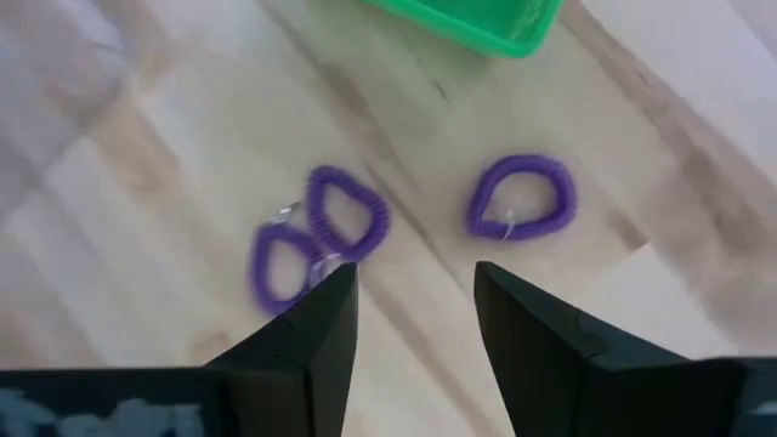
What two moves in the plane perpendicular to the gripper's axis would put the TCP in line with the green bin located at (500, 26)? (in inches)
right: 2 in, then up: 3 in
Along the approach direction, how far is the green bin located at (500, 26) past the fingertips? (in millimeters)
approx. 117 mm
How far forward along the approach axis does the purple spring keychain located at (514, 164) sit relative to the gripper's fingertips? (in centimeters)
approx. 10 cm
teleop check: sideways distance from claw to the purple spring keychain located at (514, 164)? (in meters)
right: 0.05 m
